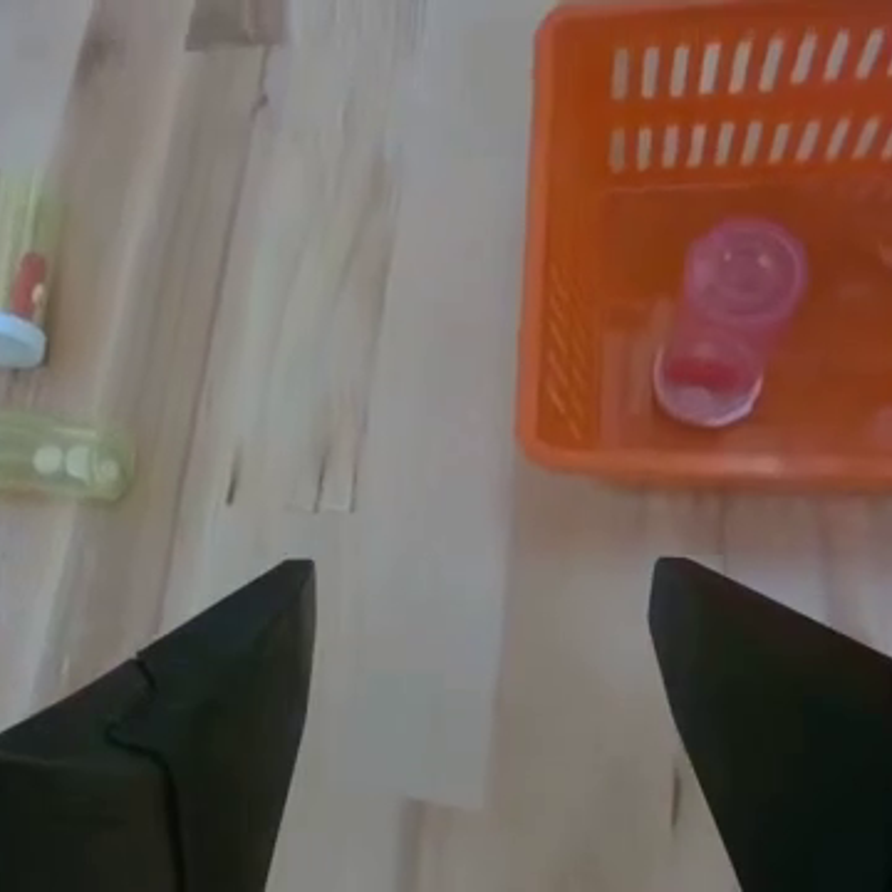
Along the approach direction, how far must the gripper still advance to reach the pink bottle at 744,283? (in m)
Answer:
around 0.061 meters
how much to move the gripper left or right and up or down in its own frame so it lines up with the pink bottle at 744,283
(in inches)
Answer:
right 2.1 inches, up 1.2 inches
